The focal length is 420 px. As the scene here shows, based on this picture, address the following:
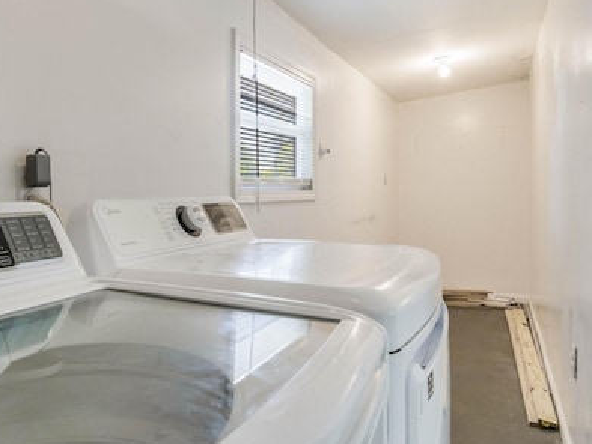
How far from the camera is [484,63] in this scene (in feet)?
11.6

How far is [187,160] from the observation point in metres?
1.56

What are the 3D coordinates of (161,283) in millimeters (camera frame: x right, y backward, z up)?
(-291, -893, -131)

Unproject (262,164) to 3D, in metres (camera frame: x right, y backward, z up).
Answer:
(-0.17, -2.07, 0.29)

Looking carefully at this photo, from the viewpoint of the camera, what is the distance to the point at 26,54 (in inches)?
39.1

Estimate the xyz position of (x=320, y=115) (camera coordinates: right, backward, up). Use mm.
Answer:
(151, -2703, 704)

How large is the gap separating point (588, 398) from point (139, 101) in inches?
73.2

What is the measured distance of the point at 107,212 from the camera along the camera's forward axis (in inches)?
40.9

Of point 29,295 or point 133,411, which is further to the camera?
point 29,295

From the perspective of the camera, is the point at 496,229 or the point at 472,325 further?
the point at 496,229

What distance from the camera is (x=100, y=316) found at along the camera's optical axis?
2.46 ft

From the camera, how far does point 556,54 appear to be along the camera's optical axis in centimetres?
222

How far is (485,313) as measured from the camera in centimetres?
414

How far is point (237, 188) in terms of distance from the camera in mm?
1812

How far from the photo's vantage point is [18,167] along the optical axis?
990mm

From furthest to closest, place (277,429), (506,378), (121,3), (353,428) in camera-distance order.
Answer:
1. (506,378)
2. (121,3)
3. (353,428)
4. (277,429)

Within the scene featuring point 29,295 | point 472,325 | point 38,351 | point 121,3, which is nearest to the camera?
point 38,351

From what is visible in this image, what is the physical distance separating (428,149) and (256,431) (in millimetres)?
4764

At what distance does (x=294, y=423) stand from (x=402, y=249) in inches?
37.5

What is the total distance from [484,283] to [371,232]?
1.71m

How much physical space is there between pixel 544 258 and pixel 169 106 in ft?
8.71

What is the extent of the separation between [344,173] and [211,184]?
1.60 metres

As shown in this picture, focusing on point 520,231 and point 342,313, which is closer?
point 342,313
